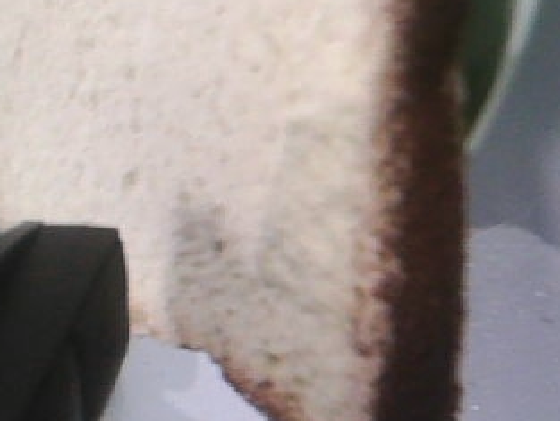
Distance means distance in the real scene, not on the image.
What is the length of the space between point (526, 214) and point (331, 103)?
2.11 inches

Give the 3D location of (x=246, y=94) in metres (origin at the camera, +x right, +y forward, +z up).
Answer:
(-0.005, 0.130, 0.017)

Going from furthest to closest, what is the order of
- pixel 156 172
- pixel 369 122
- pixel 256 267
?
pixel 156 172 > pixel 256 267 > pixel 369 122

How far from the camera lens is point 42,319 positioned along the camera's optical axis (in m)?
0.092

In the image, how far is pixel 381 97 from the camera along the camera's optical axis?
10.8 centimetres

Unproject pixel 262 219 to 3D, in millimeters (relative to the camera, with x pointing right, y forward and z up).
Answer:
(-3, 130, -1)

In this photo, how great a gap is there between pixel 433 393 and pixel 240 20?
5.9 cm

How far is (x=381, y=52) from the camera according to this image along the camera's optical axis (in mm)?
107

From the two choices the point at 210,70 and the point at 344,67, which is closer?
the point at 344,67

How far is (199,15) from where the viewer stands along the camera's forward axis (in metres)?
0.137

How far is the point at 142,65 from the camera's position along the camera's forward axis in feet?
0.501

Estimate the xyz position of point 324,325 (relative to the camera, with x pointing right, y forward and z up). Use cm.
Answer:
(0.6, 12.0, -1.5)

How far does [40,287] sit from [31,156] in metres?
0.098

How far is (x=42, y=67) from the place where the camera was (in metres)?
0.182

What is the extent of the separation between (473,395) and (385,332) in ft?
0.250

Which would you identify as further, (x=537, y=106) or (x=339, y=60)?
(x=537, y=106)

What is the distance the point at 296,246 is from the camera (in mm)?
124

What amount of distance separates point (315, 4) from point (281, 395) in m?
0.055

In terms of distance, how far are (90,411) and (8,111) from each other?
0.112m

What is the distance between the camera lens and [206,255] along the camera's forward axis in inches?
5.64

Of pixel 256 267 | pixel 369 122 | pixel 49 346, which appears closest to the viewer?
pixel 49 346

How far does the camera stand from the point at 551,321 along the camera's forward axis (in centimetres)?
15.7

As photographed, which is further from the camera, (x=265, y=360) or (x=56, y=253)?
(x=265, y=360)
